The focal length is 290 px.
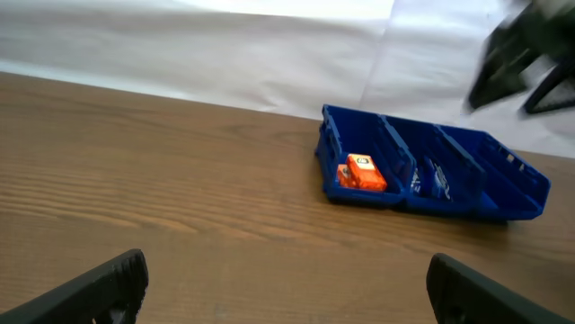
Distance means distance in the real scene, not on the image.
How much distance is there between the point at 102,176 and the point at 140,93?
28.0cm

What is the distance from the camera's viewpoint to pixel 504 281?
330 mm

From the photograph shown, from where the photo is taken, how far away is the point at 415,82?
22.62 inches

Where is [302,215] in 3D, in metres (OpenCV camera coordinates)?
(0.026, 0.066, 0.365)

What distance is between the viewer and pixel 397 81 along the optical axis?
57.2cm

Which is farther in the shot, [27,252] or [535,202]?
[535,202]

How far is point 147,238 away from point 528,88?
374 millimetres

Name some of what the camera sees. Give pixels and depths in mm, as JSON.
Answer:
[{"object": "tray", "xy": [449, 202], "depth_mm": 387}]

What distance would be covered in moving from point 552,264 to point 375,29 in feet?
1.423

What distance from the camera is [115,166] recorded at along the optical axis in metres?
0.381

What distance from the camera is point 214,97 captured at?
58.9 centimetres

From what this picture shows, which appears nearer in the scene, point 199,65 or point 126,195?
point 126,195

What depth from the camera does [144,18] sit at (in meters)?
0.510

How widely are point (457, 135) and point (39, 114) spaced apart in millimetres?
685

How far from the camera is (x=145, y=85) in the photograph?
0.575 m

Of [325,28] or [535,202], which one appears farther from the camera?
[325,28]

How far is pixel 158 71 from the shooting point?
22.09 inches

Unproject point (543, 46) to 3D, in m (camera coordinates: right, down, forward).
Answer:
(0.207, -0.092, 0.228)
